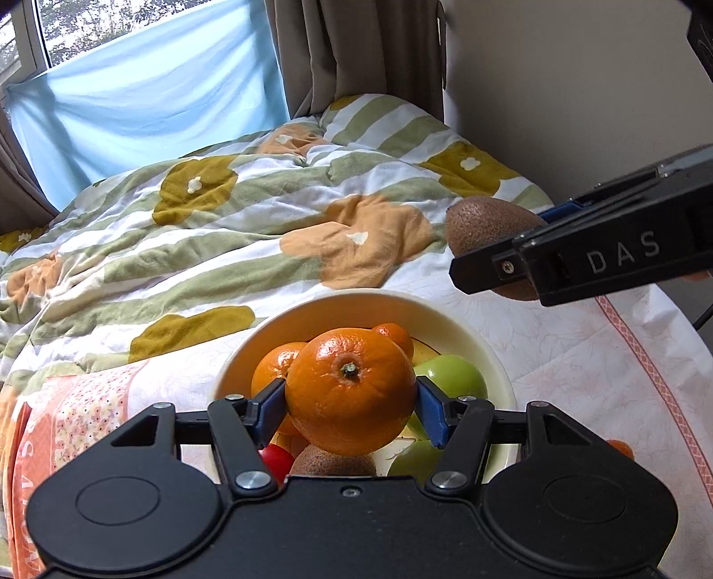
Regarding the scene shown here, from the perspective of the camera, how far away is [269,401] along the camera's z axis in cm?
11.8

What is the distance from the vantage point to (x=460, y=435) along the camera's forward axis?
0.264 feet

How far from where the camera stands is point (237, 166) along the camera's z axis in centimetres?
73.7

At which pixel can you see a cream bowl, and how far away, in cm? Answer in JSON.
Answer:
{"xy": [450, 319], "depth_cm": 23.3}

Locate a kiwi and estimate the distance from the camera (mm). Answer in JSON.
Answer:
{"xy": [332, 463], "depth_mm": 164}

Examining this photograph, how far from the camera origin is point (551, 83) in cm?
62.5

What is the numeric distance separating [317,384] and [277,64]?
4.426 ft

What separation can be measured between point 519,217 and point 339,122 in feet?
3.248

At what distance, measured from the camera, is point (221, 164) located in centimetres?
75.4

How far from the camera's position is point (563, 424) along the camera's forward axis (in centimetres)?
8.1

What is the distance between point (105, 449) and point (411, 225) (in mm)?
617

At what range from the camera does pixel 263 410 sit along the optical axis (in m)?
0.110

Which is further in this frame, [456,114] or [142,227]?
[456,114]

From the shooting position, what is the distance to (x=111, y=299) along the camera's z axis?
602 mm

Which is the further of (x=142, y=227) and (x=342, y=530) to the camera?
(x=142, y=227)

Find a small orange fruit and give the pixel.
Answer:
[621, 448]

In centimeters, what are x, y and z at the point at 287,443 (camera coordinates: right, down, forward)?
(-4.0, 8.5, 19.7)

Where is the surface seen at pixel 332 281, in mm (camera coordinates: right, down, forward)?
(-31, -47, 560)

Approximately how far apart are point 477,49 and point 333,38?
487mm

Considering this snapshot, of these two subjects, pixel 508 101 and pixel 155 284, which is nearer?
pixel 155 284
